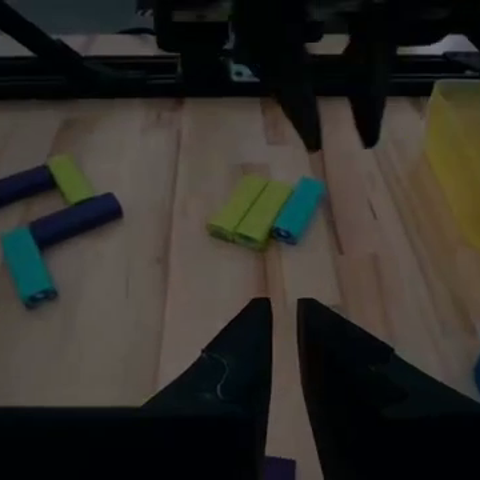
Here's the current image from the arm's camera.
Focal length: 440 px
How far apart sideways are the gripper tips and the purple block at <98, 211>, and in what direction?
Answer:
left by 5.4 in
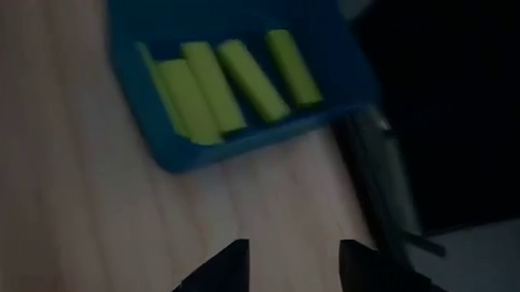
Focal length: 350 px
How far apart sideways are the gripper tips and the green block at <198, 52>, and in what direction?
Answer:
left by 2.4 in
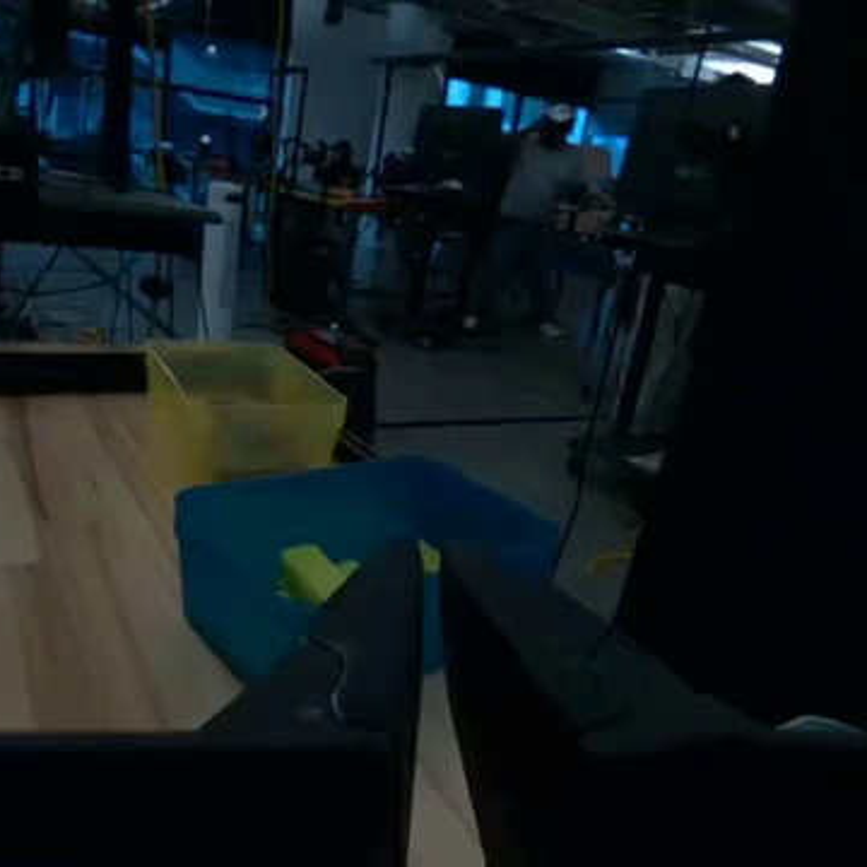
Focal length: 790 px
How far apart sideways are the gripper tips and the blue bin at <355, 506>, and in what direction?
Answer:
left by 0.4 in
